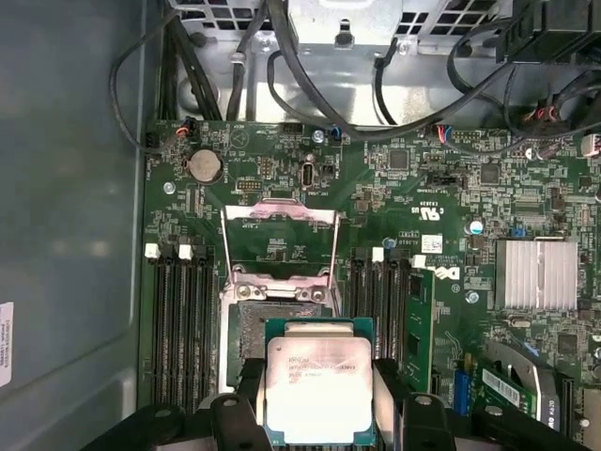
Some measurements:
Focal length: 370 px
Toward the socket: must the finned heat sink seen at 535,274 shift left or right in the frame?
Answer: Left.
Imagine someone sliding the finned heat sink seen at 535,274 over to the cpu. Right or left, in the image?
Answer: Left.
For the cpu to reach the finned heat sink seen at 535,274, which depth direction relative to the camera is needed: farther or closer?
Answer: Farther.
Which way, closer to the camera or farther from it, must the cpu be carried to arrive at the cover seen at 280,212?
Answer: Farther.
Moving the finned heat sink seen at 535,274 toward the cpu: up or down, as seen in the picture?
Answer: Down.
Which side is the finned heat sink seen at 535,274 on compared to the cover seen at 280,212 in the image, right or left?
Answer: Right.
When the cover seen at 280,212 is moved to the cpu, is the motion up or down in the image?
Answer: Down.
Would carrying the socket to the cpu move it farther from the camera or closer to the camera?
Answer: Closer.
